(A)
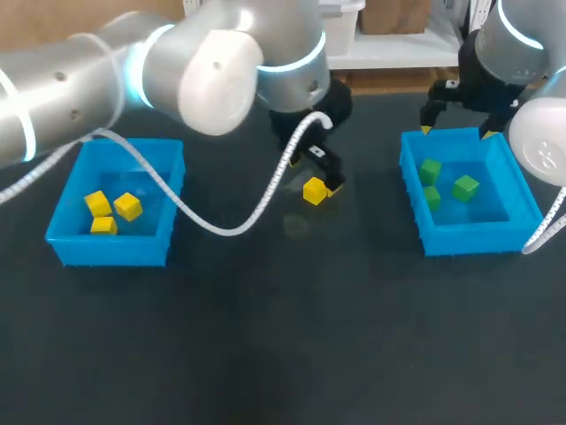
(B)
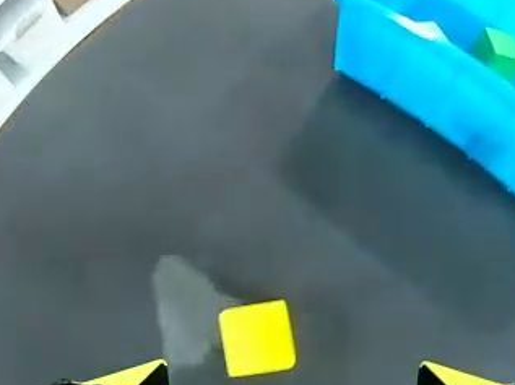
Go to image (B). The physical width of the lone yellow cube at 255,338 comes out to three centimetres.
